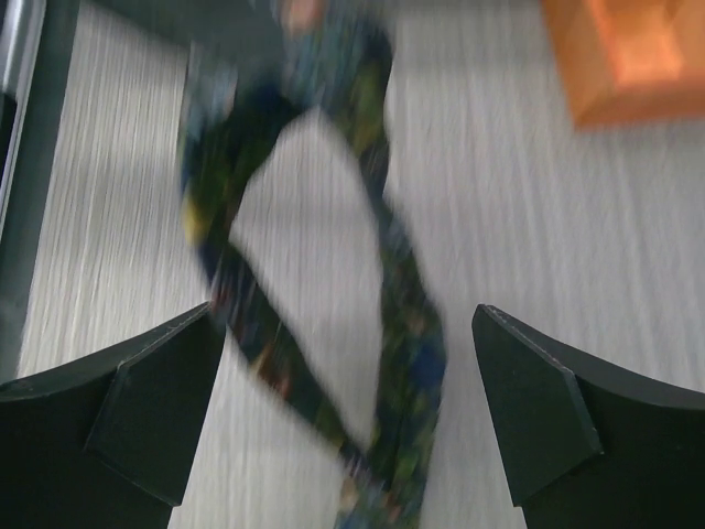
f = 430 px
How far do I need to slide sideways to line up with the orange wooden tray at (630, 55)?
Roughly 7.8 inches to the right.
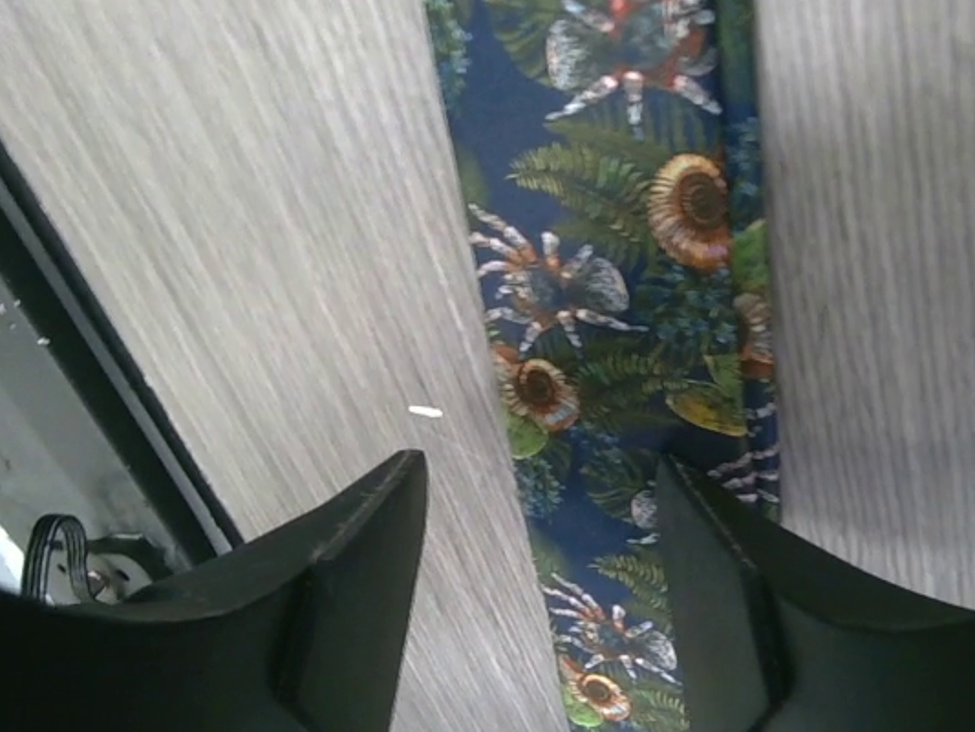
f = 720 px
How far do I need to slide sideways to line up with the dark floral-print necktie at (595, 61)?
Roughly 0.4 inches to the right.
